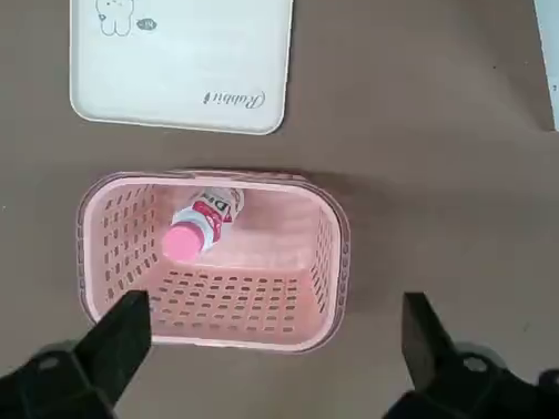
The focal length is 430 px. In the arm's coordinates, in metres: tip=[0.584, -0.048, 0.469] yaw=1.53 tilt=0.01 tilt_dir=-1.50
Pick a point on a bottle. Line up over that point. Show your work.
Bottle: pixel (214, 208)
Going straight down, the gripper lands at: (305, 152)
Error right in the picture ≈ -0.103 m
Error up in the picture ≈ -0.050 m
Picture right, in the arm's axes = (cos(yaw), sin(yaw)) = (cos(1.53), sin(1.53)) = (0.041, 0.999)
Picture up, in the arm's axes = (-sin(yaw), cos(yaw)) = (-0.999, 0.041)
Move = error right · picture right + error up · picture up = -0.103 · (0.041, 0.999) + (-0.050) · (-0.999, 0.041) = (0.046, -0.105) m
New position = tip + move = (0.584, -0.048) + (0.046, -0.105) = (0.630, -0.153) m
Length of the move = √(0.046² + (-0.105)²) = 0.115 m
Lined up to begin with (within 0.02 m)? 0.115 ≥ 0.02, so no
